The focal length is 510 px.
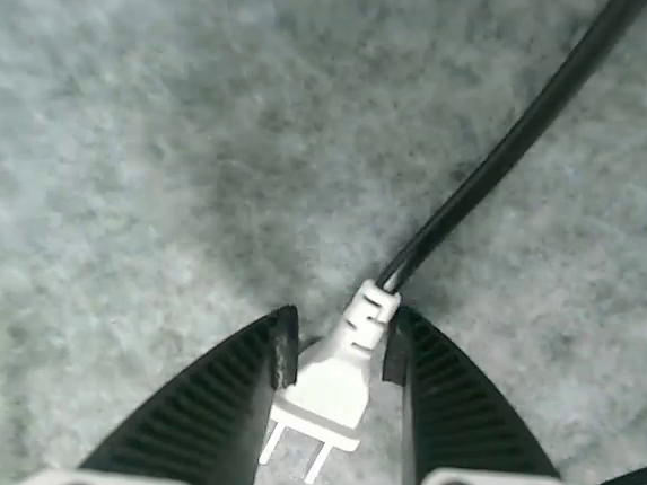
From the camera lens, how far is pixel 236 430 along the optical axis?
3.48 inches

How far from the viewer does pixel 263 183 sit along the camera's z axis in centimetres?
11.5

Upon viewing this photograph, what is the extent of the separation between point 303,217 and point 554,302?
2.41 inches

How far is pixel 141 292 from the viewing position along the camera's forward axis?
129mm

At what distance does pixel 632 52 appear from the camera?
96 millimetres

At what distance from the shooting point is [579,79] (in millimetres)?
95

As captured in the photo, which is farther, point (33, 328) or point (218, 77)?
point (33, 328)

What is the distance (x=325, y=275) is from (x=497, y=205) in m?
0.042

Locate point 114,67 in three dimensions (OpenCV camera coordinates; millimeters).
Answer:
(-44, -37, 110)

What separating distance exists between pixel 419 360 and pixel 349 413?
27mm

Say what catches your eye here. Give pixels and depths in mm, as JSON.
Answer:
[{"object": "white plug", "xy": [331, 389], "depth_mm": 117}]

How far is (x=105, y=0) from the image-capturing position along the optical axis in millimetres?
105

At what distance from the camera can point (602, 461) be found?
13.2 cm

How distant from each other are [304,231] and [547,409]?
76 millimetres

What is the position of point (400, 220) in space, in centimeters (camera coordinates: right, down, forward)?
(1.7, -0.5, 11.4)

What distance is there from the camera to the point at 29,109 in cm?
11.6

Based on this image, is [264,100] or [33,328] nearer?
[264,100]

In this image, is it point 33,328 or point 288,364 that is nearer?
point 288,364
